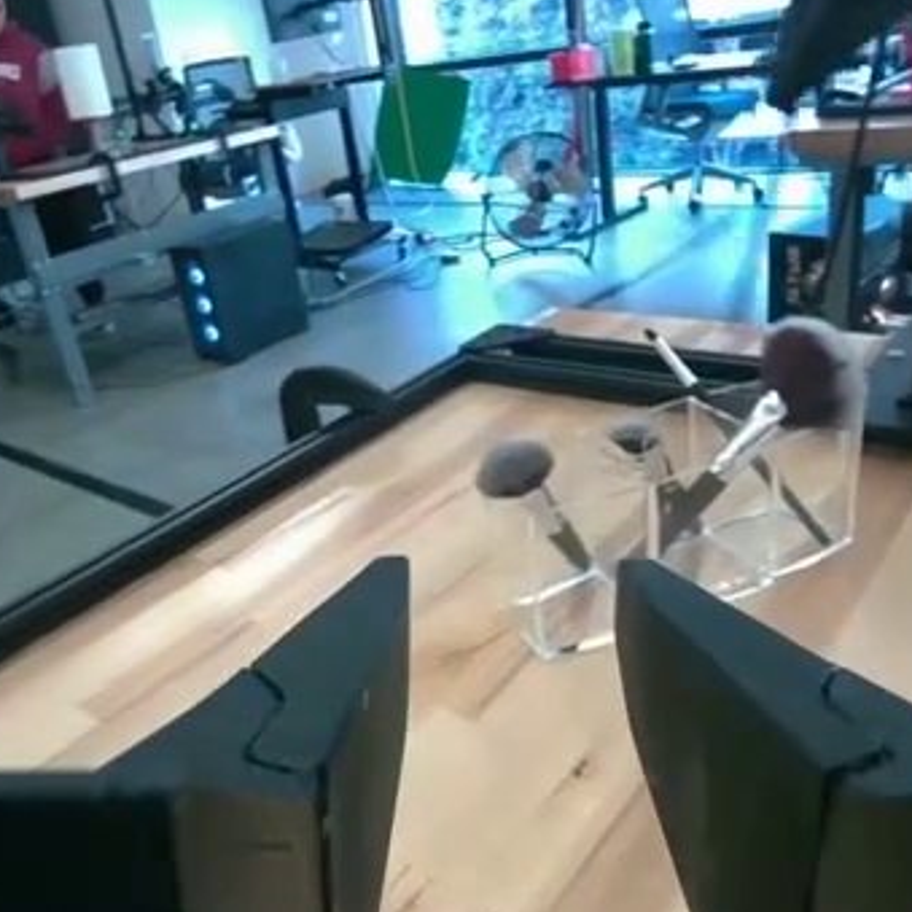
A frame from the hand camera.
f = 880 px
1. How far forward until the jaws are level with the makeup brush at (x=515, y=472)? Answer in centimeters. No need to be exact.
25 cm from the fingertips.
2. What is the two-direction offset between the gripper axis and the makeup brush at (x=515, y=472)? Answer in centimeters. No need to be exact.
Shift 2 cm right and 8 cm down.
